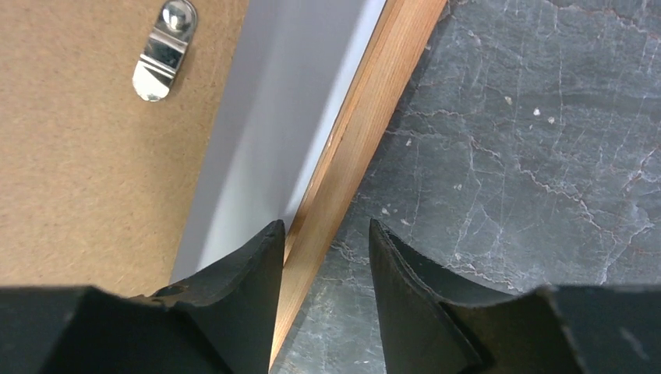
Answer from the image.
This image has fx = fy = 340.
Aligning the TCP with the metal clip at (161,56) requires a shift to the left.
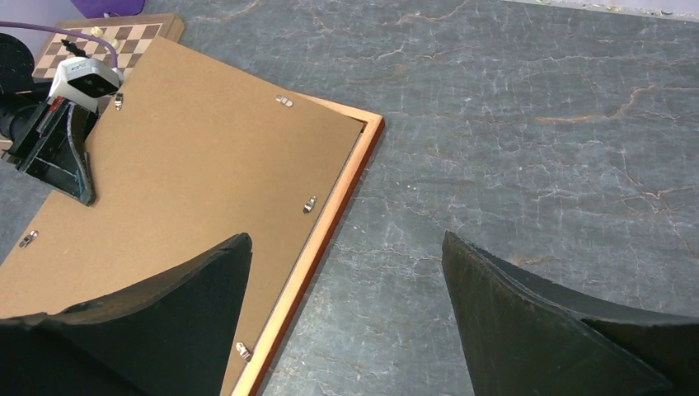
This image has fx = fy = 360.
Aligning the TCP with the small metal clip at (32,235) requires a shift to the left.
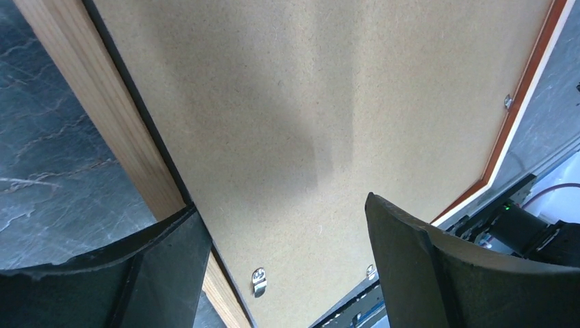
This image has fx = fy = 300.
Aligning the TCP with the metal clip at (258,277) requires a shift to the left.
